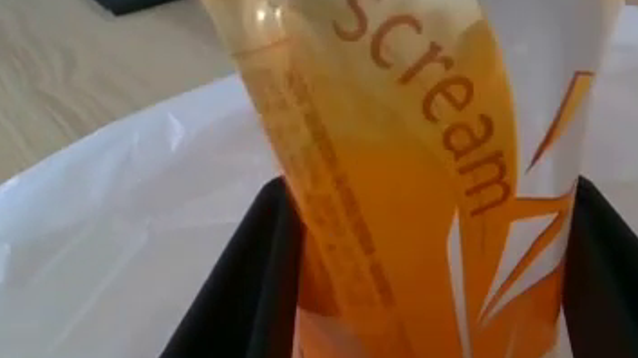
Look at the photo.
**How far off is the spot at (17, 11) from whoever took this picture in centimeters? Round it.**
48 centimeters

**Say whether the spot at (123, 6) is located less than 30 centimeters from the camera that shot this.**
no

**Which object, the spot at (69, 49) or the spot at (13, 272), has more distance to the camera?**
the spot at (69, 49)

**Work out how far the spot at (13, 324) is from the camera's viewpoint. Measure in centimeters. Round it.**
21 centimeters

**What's the camera depth reading for the spot at (138, 339) in centimeters? Round it.**
20 centimeters

**For this image, determine the depth of the spot at (112, 96). Measure in centimeters. Round it.**
34 centimeters

